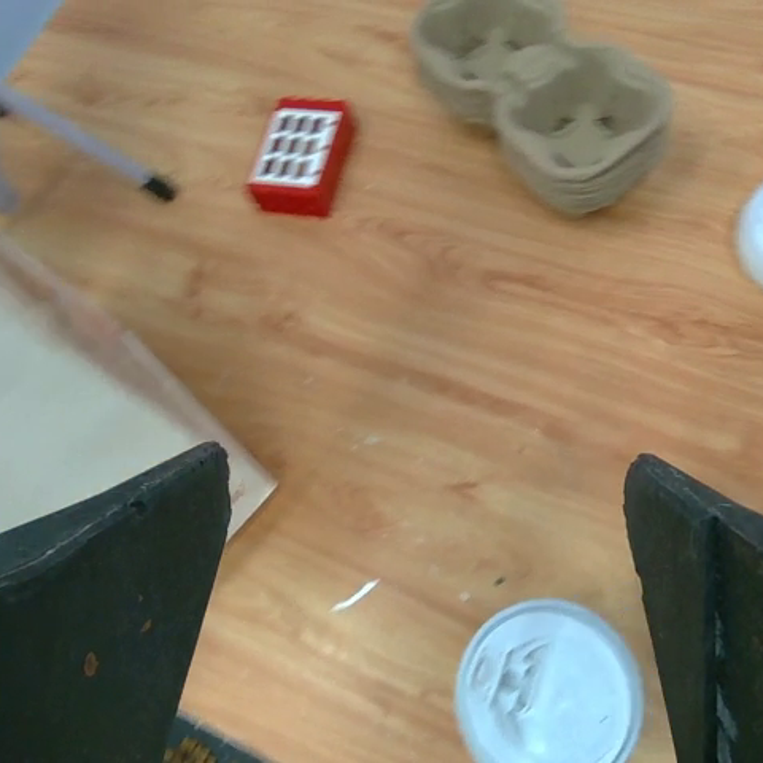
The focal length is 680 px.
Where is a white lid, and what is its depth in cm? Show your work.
Position in the image: (550, 679)
Edge pixels: (457, 681), (641, 681)
Apparent size = 641 - 457 = 184 px
Real size ~ 8.7 cm
Depth = focal length * real size / apparent size = 680 * 8.7 / 184 = 32.2 cm
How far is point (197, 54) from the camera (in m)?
0.657
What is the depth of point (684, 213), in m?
0.520
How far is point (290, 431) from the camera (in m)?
0.501
